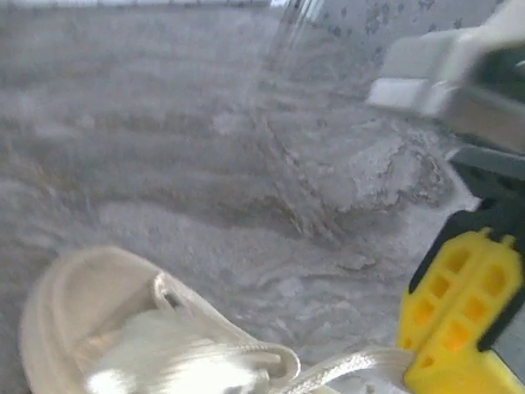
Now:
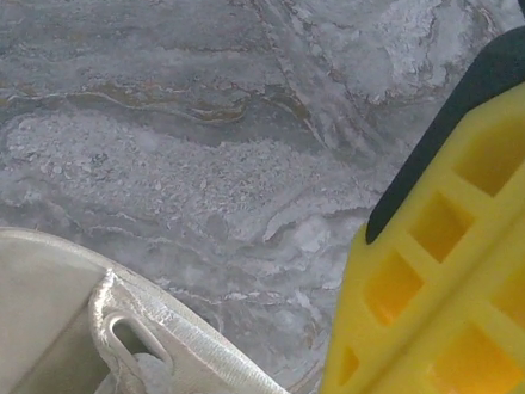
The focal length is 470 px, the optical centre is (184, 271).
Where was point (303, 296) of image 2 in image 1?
[281, 322]
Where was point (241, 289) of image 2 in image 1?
[239, 312]
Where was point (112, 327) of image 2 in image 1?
[162, 294]
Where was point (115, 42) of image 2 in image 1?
[167, 165]
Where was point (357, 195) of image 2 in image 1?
[324, 266]
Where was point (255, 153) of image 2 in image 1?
[255, 235]
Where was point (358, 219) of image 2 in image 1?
[323, 280]
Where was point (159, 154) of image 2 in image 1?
[191, 231]
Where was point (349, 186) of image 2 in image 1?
[319, 261]
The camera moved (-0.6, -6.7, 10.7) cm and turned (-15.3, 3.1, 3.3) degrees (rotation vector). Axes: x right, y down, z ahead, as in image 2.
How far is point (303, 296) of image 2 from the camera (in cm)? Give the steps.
In image 1: (281, 322)
Lens distortion: small
With the camera's turn undone = (281, 322) rotated by (15.3, -3.1, -3.3) degrees = (254, 191)
Parallax in y = 191 - 296 = -105 px
Pixels from centre = 191 - 271 = -80 px
Depth = (focal length * move down - pixels from centre * move ahead) / parallax = (470 * (-6.7) - (-80) * 10.7) / (-105) = (-3149 - (-856)) / (-105) = -2293 / (-105) = 21.8 cm
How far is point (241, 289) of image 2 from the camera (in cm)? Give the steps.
In image 1: (239, 312)
Lens distortion: small
With the camera's turn undone = (239, 312) rotated by (15.3, -3.1, -3.3) degrees = (212, 183)
Parallax in y = 183 - 289 = -106 px
Pixels from centre = 183 - 271 = -88 px
Depth = (focal length * move down - pixels from centre * move ahead) / parallax = (470 * (-6.7) - (-88) * 10.7) / (-106) = (-3149 - (-941.6)) / (-106) = -2207.4 / (-106) = 20.8 cm
